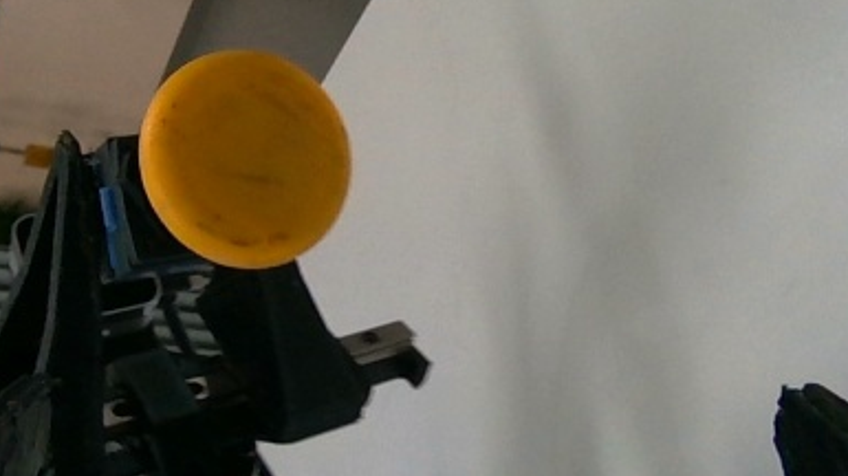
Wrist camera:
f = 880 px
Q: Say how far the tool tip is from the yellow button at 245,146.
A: 0.080 m
